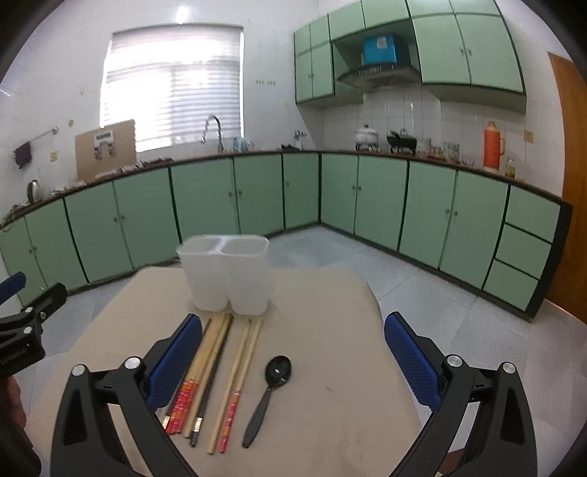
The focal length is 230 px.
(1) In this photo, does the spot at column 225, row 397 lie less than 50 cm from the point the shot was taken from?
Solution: Yes.
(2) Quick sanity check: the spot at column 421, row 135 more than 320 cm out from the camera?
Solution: No.
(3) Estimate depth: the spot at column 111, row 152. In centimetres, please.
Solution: 117.4 cm.
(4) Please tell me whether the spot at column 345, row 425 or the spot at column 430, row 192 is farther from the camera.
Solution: The spot at column 430, row 192.
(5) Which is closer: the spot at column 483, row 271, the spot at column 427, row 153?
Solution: The spot at column 483, row 271.
